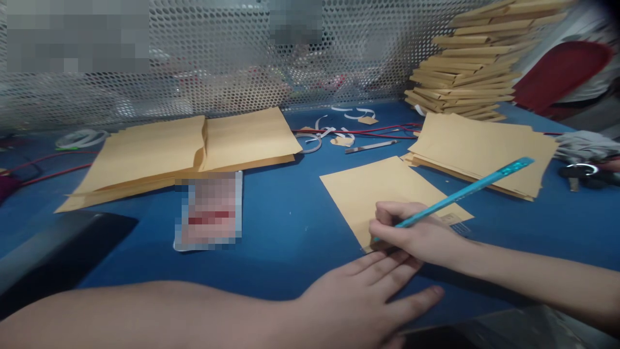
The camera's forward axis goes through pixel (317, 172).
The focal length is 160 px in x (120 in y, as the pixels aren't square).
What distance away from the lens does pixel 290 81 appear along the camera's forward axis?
49.5 centimetres

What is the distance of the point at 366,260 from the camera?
0.613 ft

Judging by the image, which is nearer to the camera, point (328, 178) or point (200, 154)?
point (328, 178)

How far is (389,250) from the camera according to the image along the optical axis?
0.200 m

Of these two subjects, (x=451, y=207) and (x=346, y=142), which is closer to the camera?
(x=451, y=207)

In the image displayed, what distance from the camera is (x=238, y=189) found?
27.3 cm

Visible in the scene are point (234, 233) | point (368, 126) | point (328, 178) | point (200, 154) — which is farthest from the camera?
point (368, 126)

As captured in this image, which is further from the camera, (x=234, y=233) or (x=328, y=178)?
(x=328, y=178)

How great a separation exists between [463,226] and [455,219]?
0.047ft

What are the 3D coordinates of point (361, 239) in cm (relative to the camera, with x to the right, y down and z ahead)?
(6.0, 12.2, 21.6)

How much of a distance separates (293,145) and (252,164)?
0.102 meters

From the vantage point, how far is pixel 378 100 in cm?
50.5

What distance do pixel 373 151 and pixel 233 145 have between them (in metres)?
0.314

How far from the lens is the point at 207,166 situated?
31.2 cm

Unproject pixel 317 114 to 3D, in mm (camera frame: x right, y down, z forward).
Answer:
(-1, -230, 471)

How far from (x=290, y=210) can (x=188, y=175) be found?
0.200 meters

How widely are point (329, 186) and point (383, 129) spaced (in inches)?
10.30

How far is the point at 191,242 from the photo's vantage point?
23.1cm

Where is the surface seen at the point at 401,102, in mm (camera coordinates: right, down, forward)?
(270, -298, 502)

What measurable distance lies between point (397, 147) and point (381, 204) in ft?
0.744

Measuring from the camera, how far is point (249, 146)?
350mm

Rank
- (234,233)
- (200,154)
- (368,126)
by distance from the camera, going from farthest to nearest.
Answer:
(368,126), (200,154), (234,233)

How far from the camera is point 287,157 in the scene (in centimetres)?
32.1
